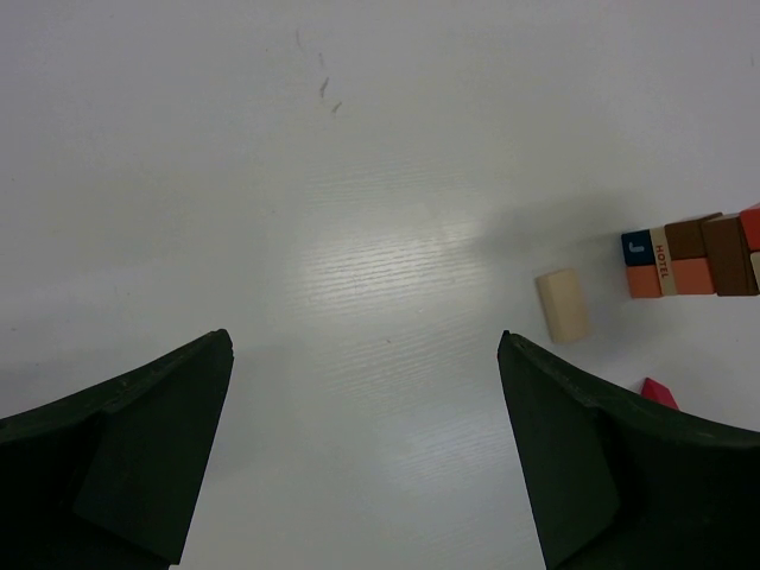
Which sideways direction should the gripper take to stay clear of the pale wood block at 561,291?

left

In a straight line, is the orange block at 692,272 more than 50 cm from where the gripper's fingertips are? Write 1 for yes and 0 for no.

0

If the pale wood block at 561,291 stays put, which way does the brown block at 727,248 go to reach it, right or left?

left

